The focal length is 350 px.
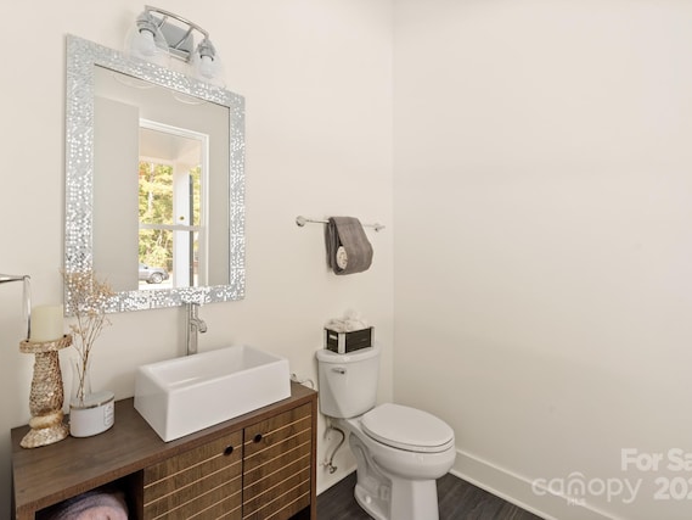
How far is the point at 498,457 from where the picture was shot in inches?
74.7

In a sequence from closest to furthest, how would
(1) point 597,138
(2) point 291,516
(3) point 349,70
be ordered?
1. (2) point 291,516
2. (1) point 597,138
3. (3) point 349,70

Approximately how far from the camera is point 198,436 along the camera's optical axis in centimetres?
104

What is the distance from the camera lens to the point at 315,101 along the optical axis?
6.19 ft

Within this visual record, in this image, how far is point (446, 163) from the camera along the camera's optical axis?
2.09 m

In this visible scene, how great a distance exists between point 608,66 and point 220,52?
5.59 feet

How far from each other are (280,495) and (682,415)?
1.62 m

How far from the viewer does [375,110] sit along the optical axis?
2243mm

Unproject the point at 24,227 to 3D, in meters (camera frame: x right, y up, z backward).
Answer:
(-0.97, 0.10, -1.10)

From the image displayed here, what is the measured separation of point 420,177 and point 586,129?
90 centimetres

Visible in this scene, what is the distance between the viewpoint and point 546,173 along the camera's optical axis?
1.72 m

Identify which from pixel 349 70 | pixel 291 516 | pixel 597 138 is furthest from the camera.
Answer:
pixel 349 70

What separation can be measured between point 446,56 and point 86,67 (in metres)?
1.80

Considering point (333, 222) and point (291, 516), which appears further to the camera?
point (333, 222)

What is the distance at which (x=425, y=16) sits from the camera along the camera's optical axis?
2.17m

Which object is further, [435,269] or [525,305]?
[435,269]

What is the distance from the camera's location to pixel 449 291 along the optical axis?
207 cm

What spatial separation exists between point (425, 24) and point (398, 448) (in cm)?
239

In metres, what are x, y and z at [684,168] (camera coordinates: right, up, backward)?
(1.37, 0.37, -1.38)

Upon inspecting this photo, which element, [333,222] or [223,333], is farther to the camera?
[333,222]

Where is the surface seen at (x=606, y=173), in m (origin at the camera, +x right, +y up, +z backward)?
(1.18, 0.39, -1.55)

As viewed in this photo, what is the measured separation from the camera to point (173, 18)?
134 cm

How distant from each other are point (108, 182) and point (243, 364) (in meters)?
0.85
